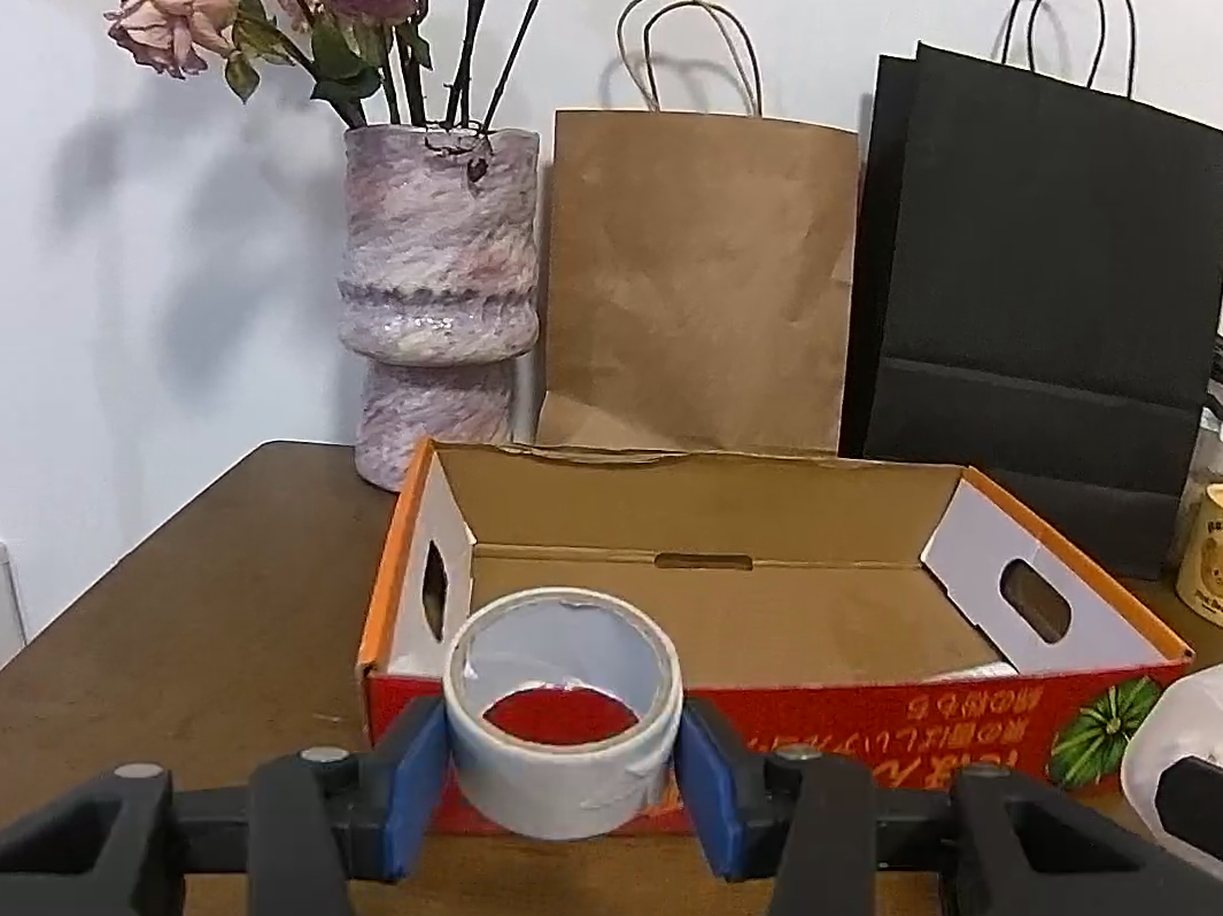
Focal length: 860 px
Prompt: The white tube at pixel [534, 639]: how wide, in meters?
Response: 0.038 m

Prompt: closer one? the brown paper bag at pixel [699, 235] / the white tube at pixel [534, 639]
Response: the white tube

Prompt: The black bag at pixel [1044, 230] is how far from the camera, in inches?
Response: 17.9 in

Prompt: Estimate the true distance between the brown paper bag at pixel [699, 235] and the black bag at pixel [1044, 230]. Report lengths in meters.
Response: 0.225 m

